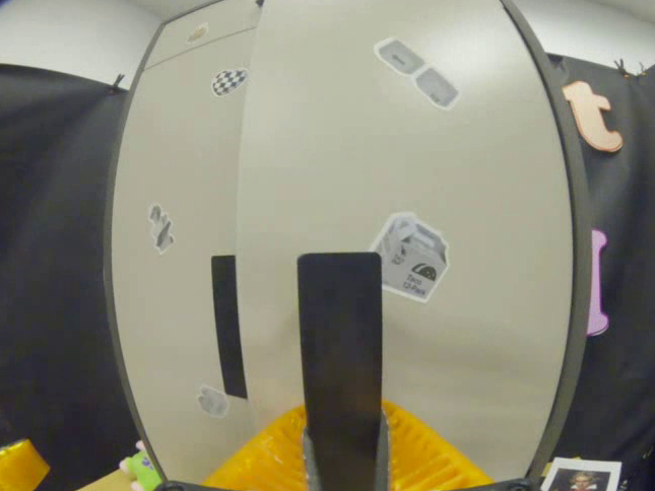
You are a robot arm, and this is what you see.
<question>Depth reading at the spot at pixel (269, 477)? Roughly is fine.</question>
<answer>It's about 7 centimetres away.</answer>
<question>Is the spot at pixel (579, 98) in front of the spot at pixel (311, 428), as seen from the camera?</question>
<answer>no</answer>
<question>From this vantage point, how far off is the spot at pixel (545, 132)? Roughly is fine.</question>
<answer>It's roughly 21 centimetres from the lens.</answer>
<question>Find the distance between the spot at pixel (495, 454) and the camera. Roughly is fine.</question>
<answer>It's 19 centimetres away.</answer>
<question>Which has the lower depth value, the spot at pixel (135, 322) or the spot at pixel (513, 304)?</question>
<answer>The spot at pixel (513, 304), I think.</answer>
